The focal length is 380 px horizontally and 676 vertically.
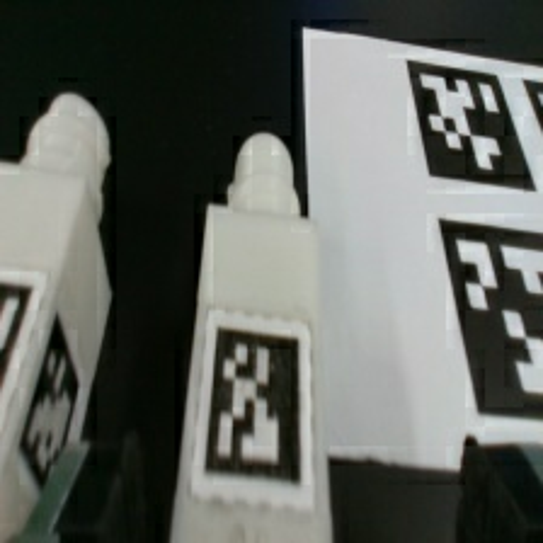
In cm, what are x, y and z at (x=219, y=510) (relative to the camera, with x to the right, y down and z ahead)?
(-1.1, 2.6, 7.4)

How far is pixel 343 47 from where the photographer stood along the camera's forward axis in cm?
19.5

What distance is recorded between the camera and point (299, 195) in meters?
0.15

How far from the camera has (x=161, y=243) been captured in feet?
0.45

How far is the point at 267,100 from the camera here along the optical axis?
173mm

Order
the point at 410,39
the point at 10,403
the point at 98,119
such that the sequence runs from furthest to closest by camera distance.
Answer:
the point at 410,39, the point at 98,119, the point at 10,403

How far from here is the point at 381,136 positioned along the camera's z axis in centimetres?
17.1

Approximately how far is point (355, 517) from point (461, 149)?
113 mm

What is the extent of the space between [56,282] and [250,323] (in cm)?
4.7

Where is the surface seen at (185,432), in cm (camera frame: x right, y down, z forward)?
(-1.9, 2.0, 8.1)

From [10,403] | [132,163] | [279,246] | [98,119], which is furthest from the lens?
[132,163]

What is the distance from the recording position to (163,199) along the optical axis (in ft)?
0.48

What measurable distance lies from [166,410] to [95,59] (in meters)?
0.11

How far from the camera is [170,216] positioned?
0.466ft

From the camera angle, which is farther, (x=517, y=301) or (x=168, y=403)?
(x=517, y=301)

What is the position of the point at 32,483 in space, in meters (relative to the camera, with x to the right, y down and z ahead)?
(-0.054, 0.027, 0.085)

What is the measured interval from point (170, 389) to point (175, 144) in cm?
6.5

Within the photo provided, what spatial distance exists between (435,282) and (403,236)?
0.01 meters

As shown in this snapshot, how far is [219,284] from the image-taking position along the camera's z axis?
0.09 meters

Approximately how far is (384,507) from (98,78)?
5.89 inches

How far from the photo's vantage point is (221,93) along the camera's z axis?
0.566 feet

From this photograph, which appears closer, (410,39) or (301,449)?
(301,449)
